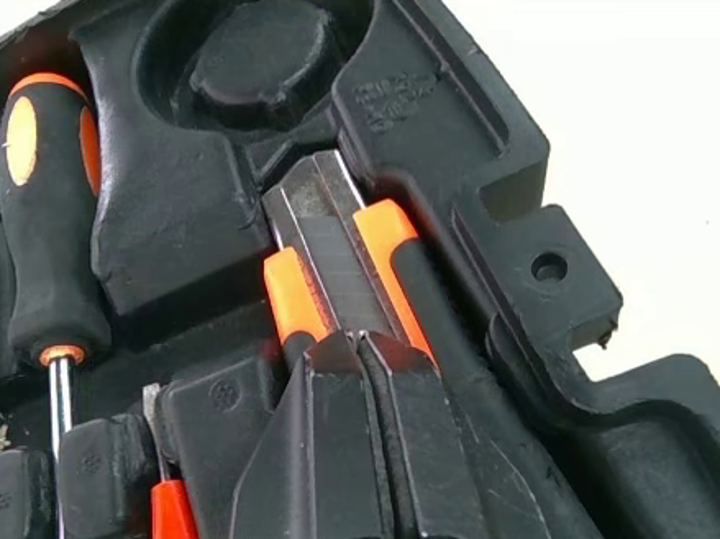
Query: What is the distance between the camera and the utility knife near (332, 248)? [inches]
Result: 4.5 in.
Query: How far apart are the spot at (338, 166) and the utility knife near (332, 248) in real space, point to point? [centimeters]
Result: 2.1 cm.
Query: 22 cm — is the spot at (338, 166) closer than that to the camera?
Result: Yes.
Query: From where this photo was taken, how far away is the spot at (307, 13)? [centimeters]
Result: 15.6 cm.
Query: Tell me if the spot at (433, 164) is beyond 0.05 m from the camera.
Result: Yes.
